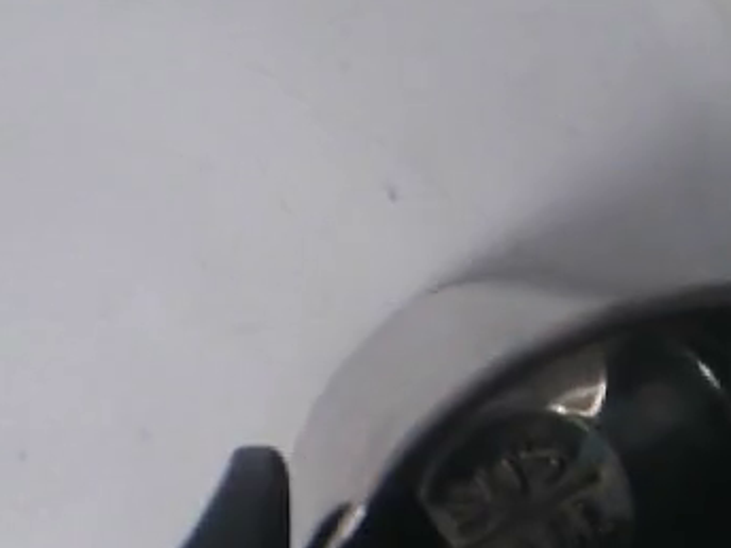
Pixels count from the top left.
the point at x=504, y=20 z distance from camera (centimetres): 17.2
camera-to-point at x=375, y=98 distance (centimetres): 16.7
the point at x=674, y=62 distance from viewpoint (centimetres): 17.9
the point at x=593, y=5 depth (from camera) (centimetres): 17.6
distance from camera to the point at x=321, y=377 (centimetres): 16.5
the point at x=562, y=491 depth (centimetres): 16.3
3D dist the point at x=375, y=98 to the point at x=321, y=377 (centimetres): 4.5
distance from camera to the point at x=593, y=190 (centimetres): 17.5
